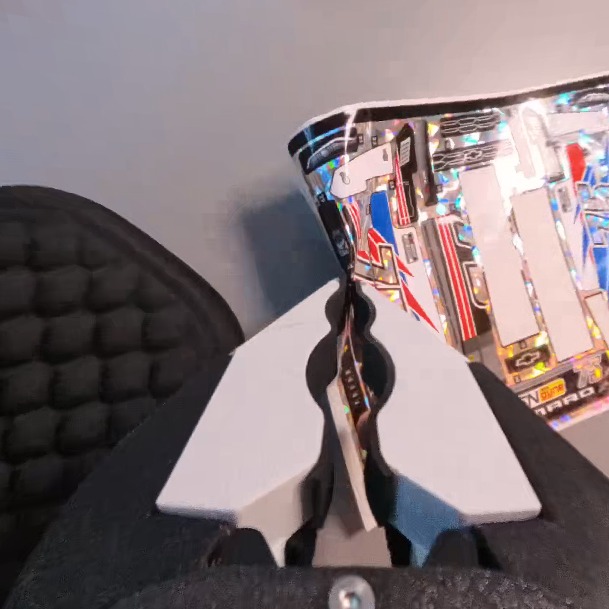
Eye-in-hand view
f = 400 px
Please identify which of the sticker sheet near [523, 235] and the spot at [461, 387] is nearest the camera.
Answer: spot at [461, 387]
Please identify which of the grey table near [108, 58] and the spot at [3, 282] is nearest the camera.
Answer: spot at [3, 282]
Of the spot at [365, 78] and the spot at [356, 433], which one is farther from the camera?
Answer: spot at [365, 78]
Estimate the camera's range to the spot at [353, 552]. Give it in millimeters. Leave out the unit.
Answer: 167
Find out if the spot at [123, 52] is farther than 380 mm from the camera
Answer yes or no.
Answer: no
Guess how far the spot at [539, 151] is from the lens. Give it in millimeters. Leave out the unit.
Answer: 166
